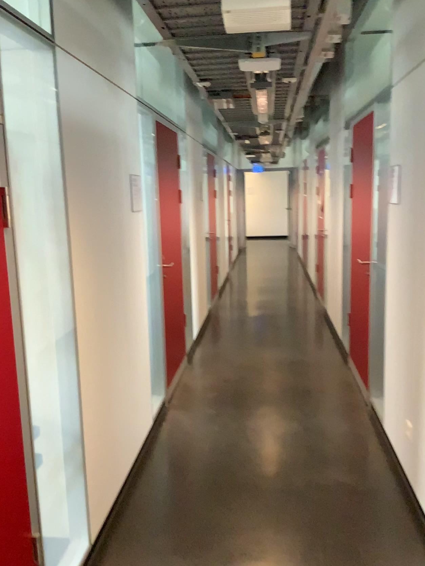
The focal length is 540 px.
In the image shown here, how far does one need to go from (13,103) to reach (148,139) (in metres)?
1.94

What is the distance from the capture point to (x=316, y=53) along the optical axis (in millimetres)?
2967

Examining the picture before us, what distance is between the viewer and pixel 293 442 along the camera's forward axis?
3453 millimetres

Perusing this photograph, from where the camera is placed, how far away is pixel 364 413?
150 inches

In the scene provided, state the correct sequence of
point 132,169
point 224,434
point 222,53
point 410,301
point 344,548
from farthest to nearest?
point 224,434 > point 132,169 > point 222,53 > point 410,301 > point 344,548

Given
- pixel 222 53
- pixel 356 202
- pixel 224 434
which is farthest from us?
pixel 356 202

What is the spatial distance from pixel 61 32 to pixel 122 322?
4.71 ft

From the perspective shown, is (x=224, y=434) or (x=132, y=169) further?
(x=224, y=434)

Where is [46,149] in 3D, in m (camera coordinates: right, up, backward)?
(-0.59, 0.47, -1.92)

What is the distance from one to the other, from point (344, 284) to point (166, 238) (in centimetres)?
165

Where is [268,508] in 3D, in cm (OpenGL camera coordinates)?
(28, -114, -276)

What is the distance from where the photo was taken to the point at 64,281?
214 cm

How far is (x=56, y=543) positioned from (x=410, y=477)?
172cm

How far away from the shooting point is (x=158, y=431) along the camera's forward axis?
368 centimetres

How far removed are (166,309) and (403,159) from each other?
7.01 feet

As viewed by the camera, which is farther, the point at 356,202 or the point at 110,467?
the point at 356,202

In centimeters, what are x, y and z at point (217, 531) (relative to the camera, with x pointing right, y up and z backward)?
(2, -117, -258)

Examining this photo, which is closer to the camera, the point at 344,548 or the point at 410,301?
the point at 344,548

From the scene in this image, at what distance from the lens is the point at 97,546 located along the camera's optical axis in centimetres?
247

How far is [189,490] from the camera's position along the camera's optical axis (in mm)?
2943

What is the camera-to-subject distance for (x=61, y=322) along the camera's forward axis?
215cm

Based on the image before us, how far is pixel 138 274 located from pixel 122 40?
130 centimetres

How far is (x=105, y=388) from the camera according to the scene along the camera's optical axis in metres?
2.67
